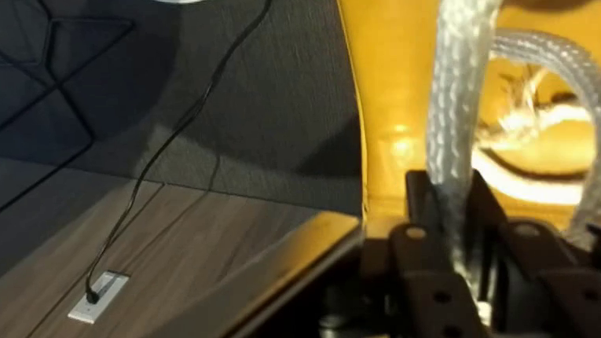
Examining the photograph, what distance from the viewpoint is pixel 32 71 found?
1.82m

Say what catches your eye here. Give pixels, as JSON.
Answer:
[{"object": "thick white braided rope", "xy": [464, 47]}]

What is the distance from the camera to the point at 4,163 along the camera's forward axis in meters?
2.16

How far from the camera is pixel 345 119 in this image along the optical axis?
1404 mm

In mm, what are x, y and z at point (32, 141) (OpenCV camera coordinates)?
(-914, -95, 2054)

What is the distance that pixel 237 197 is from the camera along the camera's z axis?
175.5 cm

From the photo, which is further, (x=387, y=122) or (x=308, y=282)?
(x=387, y=122)

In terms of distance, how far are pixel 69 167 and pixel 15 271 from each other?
47.6 cm

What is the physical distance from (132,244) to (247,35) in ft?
2.29

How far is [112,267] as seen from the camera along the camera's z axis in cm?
161.8

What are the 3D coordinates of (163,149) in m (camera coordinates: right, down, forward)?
(-0.414, -0.060, 1.785)

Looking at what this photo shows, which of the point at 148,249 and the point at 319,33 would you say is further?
the point at 148,249

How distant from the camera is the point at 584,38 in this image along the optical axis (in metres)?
0.31

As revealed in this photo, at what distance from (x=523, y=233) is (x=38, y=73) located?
1.91 meters

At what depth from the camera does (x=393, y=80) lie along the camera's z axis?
1.221 feet

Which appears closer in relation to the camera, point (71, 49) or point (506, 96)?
point (506, 96)

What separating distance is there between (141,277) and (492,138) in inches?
53.34

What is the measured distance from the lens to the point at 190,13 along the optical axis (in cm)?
141.4
